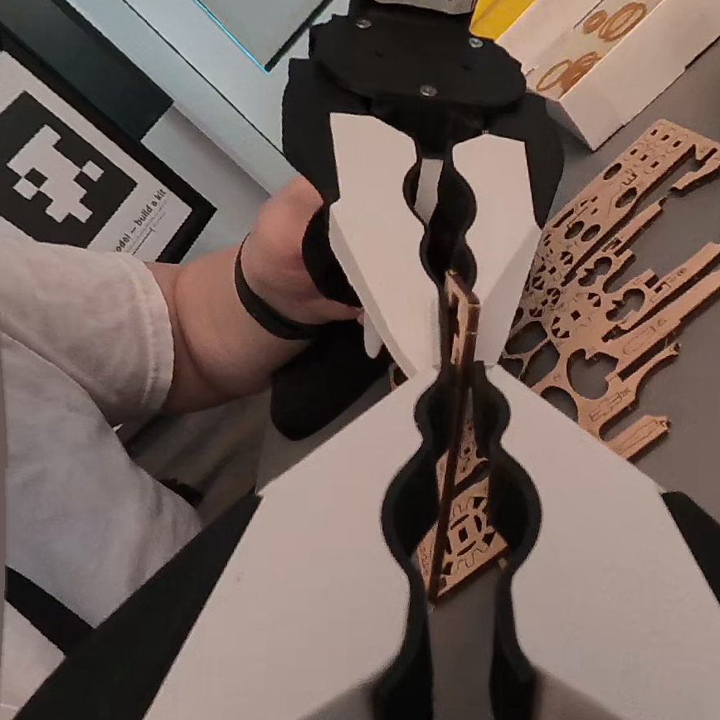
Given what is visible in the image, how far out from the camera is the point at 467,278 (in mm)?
185

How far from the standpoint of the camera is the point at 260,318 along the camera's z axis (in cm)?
40.2

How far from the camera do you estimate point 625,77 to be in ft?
1.059

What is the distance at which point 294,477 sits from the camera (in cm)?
10.1

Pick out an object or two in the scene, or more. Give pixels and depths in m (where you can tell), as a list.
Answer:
- white tray (634, 3)
- cut-out wooden sheet (645, 279): 0.239 m
